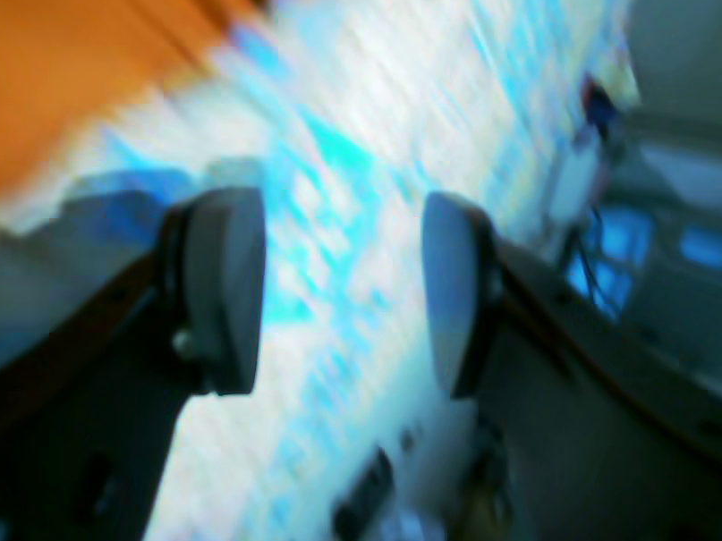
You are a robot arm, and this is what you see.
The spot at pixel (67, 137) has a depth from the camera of 10.3 centimeters.
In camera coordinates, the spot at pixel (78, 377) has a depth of 6.2 centimeters.
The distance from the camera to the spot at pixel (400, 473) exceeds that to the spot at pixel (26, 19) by 50.6 centimeters.
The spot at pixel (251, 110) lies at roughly 14.8 centimeters from the camera.
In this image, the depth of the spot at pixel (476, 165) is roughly 37.8 centimeters.
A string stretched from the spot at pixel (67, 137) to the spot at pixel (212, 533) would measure 20.7 centimeters.
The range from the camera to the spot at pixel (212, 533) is 23.8 centimeters.
